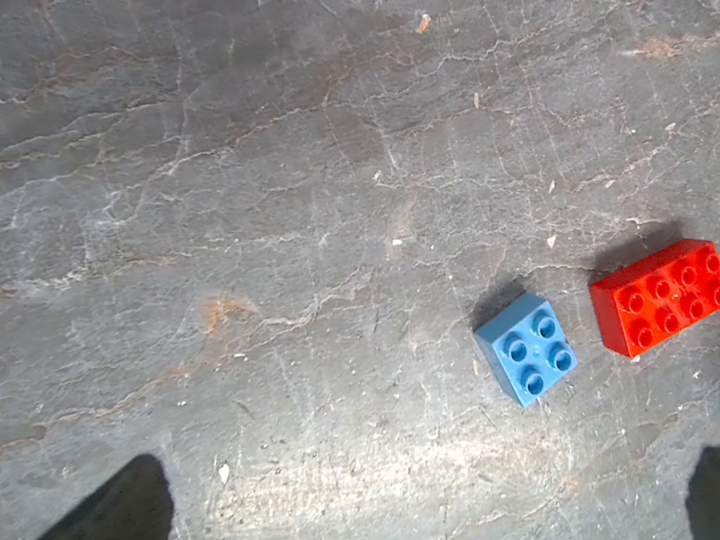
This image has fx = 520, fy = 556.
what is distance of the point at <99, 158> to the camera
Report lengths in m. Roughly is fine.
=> 0.20 meters.
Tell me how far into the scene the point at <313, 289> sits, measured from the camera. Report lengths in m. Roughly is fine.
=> 0.22 meters.
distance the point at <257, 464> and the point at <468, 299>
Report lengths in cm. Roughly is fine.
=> 11 centimeters.
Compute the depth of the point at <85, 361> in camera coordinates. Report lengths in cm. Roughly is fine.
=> 20 centimeters.
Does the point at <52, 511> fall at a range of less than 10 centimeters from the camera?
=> No.
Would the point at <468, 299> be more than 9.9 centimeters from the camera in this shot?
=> Yes.
